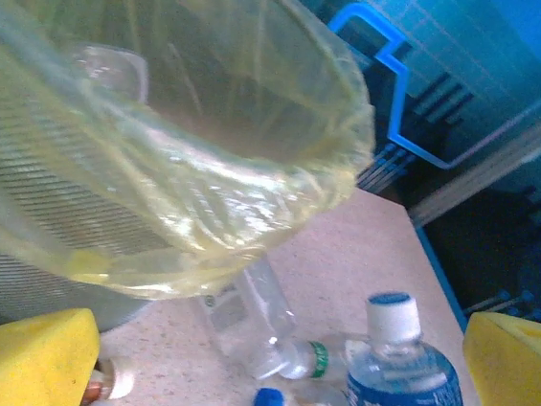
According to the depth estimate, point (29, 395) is 7.2 cm from the camera.
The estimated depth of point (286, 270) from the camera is 54.4 cm.
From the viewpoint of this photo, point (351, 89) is 27.3 cm away.
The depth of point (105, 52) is 25.2 cm.
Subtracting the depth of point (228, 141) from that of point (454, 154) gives 43.4 cm.
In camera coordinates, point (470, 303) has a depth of 82.3 cm.
